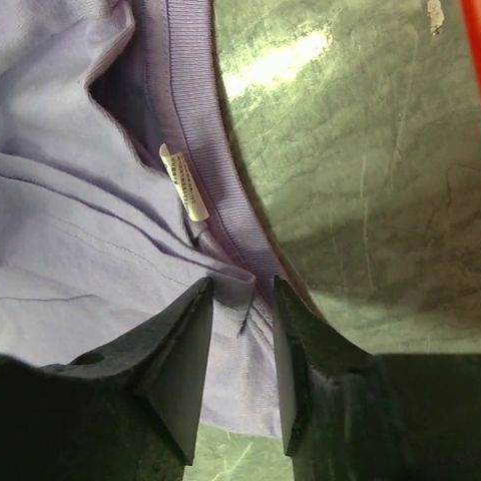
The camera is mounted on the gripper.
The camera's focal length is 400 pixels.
- finger-to-small white label gap (millimetres): 52
- the cloth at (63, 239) from gripper fingertips (millimetres): 93
